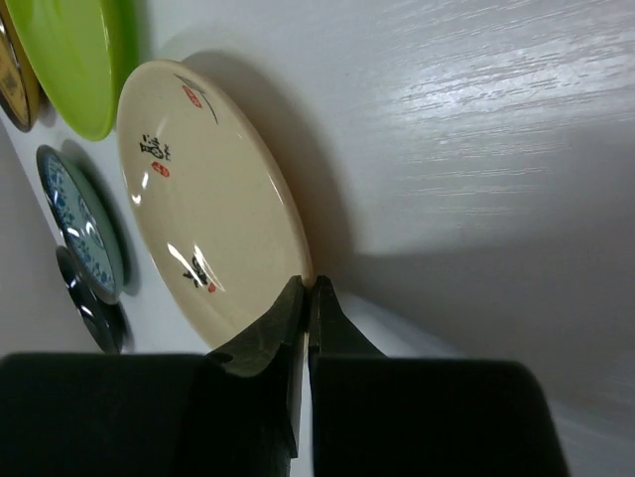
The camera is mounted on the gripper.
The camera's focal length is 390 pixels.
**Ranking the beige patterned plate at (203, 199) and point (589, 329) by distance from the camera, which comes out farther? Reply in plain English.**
Comparing how far the beige patterned plate at (203, 199) and point (589, 329) are from the camera, the farther is the beige patterned plate at (203, 199).

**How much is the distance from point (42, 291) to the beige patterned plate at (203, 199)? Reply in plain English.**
A string stretched from point (42, 291) to the beige patterned plate at (203, 199) would measure 54.4 cm.

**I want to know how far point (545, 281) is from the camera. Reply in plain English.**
In this image, the depth of point (545, 281) is roughly 9.4 cm.

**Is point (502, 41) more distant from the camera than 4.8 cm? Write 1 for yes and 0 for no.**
1

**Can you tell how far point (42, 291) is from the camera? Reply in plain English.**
As far as I can tell, point (42, 291) is 58.0 cm from the camera.

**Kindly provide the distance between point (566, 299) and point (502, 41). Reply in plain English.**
The segment joining point (566, 299) and point (502, 41) has a length of 6.1 cm.

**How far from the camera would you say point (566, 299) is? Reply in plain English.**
In this image, the depth of point (566, 299) is roughly 9.2 cm.

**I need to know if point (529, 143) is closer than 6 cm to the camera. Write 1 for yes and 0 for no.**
0

